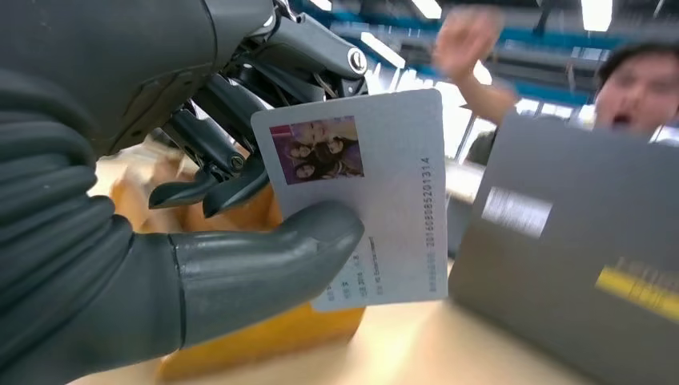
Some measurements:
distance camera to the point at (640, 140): 31 centimeters
